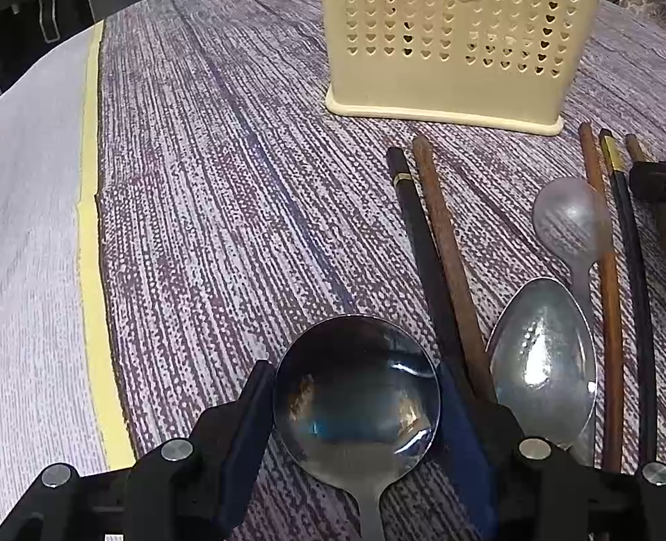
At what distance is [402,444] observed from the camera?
10.3cm

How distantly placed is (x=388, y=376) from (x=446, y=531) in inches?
1.88

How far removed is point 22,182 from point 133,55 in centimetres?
15.6

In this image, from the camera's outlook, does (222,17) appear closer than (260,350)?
No

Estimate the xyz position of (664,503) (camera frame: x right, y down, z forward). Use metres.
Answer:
(0.058, 0.042, 0.050)

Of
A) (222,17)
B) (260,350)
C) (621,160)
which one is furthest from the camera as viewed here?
(222,17)

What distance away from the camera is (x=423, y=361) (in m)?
0.108

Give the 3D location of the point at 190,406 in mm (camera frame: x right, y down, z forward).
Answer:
(-45, 43, 124)

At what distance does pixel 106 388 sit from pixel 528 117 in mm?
228

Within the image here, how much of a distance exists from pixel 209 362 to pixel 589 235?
0.481ft

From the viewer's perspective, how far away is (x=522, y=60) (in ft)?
0.562

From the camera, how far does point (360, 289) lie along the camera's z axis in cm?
14.7

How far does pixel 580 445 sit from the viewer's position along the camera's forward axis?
10.5cm

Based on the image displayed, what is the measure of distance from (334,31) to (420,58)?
0.043 meters

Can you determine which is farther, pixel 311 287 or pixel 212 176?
pixel 212 176

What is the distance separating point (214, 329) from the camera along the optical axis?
5.53 inches

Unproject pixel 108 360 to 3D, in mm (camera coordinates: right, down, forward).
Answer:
(-80, 32, 134)

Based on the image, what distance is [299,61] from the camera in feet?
0.850

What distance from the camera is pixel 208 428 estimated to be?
0.286 ft

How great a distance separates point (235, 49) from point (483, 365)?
0.277 m

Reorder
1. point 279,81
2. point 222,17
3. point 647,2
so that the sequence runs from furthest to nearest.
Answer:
point 647,2, point 222,17, point 279,81

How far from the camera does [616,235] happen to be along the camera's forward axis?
15.6cm

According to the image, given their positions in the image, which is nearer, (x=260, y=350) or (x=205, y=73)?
(x=260, y=350)
